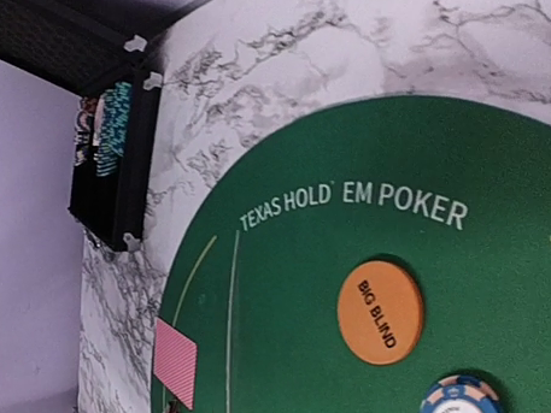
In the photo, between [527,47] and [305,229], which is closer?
[527,47]

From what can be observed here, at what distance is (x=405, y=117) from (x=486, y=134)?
0.142 ft

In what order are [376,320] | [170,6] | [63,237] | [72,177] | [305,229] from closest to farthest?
[376,320], [305,229], [170,6], [72,177], [63,237]

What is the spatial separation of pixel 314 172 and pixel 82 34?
0.311 meters

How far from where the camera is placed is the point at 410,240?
0.592ft

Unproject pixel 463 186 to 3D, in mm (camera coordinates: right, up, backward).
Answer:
(79, 9, -162)

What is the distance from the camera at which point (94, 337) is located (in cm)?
60.6

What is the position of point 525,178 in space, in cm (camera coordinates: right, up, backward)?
(9.6, 1.2, -14.0)

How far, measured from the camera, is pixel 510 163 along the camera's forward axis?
0.146 metres

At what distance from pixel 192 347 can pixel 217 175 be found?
145mm

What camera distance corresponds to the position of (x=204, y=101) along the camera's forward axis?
354mm

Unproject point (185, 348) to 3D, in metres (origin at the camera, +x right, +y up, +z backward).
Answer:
(-0.077, -0.124, -0.340)

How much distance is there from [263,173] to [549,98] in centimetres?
18.1

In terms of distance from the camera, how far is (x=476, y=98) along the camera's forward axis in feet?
0.526

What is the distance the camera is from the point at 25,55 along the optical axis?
0.528 meters

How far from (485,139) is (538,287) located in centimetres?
6.2

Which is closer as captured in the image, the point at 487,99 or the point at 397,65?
the point at 487,99

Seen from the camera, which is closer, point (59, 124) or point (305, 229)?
point (305, 229)

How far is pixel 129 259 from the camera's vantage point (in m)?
0.480

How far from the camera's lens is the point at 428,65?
0.591 ft

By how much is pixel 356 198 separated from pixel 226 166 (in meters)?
0.135

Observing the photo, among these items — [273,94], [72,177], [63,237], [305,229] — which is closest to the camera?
[305,229]

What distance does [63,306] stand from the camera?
71.9 centimetres
